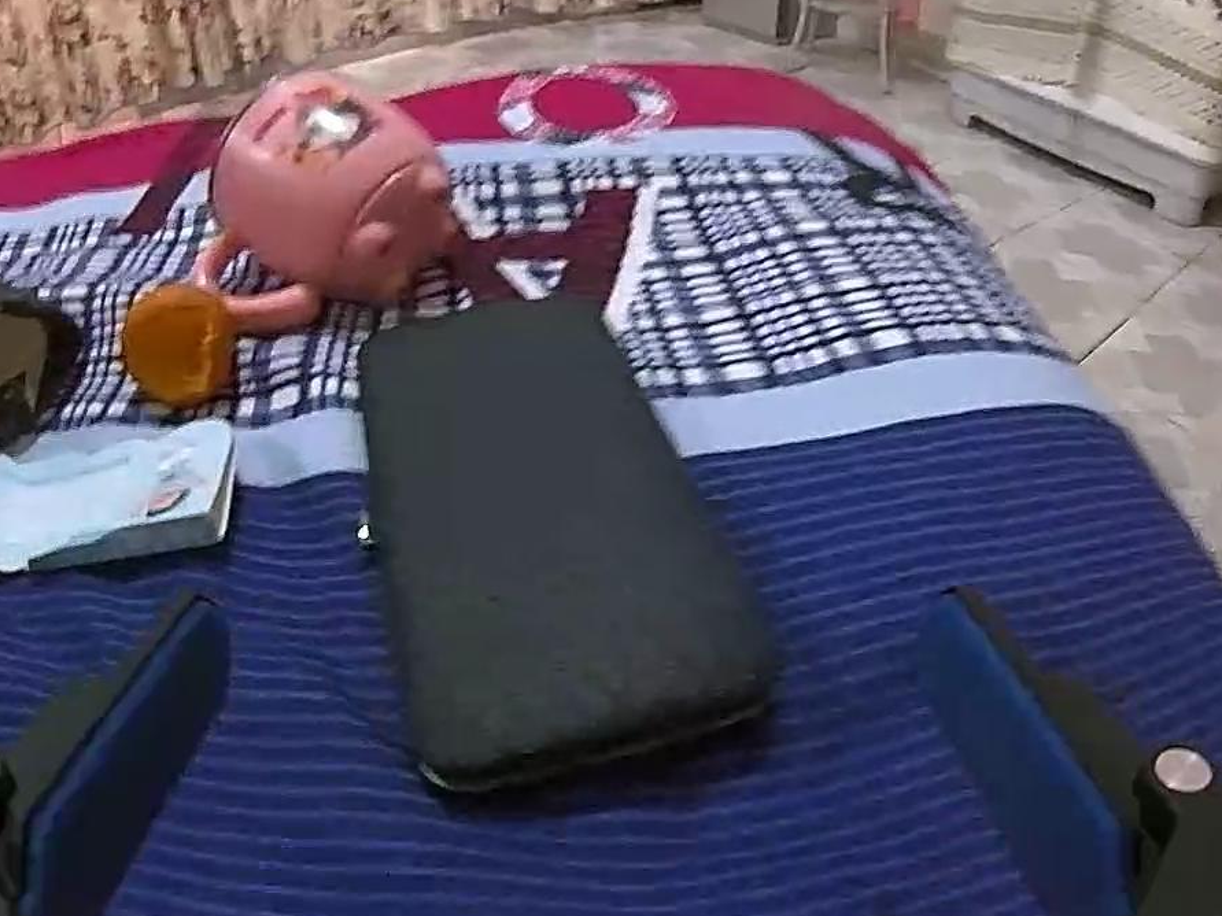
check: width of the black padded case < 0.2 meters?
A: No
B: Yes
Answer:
B
